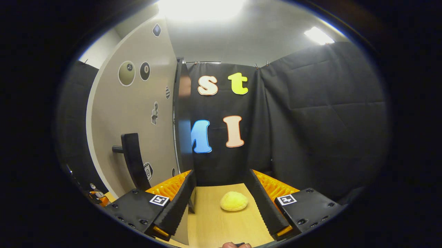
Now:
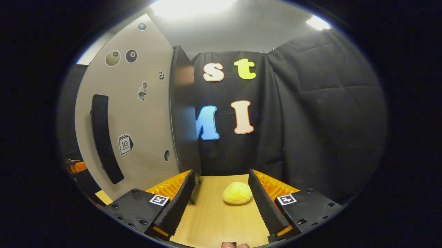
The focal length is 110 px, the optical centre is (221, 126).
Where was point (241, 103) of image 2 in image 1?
[233, 118]
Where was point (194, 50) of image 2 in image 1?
[191, 59]
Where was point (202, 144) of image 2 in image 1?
[195, 157]
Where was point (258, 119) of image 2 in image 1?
[248, 133]
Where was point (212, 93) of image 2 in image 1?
[205, 107]
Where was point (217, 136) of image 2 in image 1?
[209, 149]
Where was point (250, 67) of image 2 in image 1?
[243, 82]
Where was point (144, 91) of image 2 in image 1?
[155, 113]
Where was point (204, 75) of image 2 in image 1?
[199, 88]
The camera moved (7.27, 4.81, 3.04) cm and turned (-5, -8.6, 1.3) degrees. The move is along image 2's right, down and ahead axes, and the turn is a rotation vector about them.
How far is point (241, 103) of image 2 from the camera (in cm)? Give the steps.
Match in image 1: (233, 118)
Lens distortion: small
With the camera's turn undone = (233, 118) rotated by (5, 8.6, -1.3) degrees = (250, 107)
Disparity in x = 250 − 241 = 9 px, too small to triangulate
Depth by eye ≈ 87.5 cm
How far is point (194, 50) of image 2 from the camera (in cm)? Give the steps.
Match in image 1: (191, 59)
Lens distortion: too large to triangulate
Depth by eye ≈ 85.6 cm
